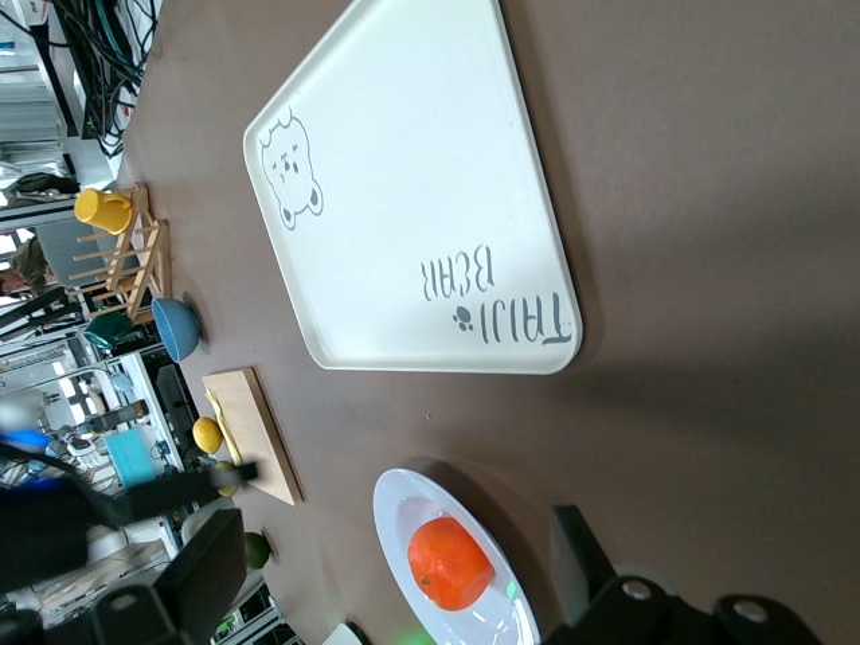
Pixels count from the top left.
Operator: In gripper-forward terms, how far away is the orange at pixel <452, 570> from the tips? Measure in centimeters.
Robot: 23.6 cm
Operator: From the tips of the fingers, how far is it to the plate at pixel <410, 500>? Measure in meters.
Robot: 0.339 m
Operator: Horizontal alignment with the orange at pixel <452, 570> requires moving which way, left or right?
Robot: right
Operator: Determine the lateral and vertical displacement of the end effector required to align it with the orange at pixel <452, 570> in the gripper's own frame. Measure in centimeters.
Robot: right 2.8 cm, down 16.7 cm
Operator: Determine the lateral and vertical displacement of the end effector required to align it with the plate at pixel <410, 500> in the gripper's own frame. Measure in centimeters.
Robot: left 0.7 cm, down 14.1 cm
